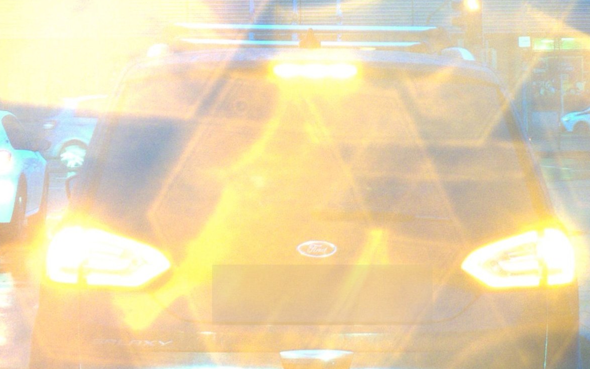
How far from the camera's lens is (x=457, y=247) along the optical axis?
5.09m

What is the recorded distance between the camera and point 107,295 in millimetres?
5214

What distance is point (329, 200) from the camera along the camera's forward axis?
202 inches

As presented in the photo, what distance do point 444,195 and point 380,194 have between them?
19 cm

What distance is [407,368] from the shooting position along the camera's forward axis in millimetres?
5103

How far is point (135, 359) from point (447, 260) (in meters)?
0.97

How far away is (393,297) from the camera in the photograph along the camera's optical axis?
16.9 ft

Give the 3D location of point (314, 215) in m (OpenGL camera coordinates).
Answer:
(0.06, -0.09, -5.15)

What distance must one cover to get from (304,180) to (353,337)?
1.58 feet

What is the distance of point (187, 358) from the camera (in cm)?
512

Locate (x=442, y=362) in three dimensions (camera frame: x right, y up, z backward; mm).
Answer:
(438, -522, -5087)

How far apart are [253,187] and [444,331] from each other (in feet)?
2.32

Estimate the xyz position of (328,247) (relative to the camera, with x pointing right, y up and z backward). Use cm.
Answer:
(10, -19, -512)

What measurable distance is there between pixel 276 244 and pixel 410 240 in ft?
1.32

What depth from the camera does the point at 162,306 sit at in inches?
202

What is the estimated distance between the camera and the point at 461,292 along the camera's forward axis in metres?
5.18

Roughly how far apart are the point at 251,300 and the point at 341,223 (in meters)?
0.35

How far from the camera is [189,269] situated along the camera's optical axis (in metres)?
5.21
